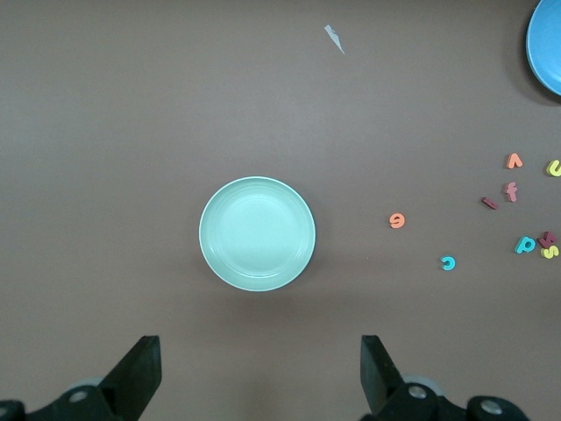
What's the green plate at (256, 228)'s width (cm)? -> It measures about 19.6 centimeters.
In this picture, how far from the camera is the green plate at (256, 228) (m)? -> Close to 0.592 meters.
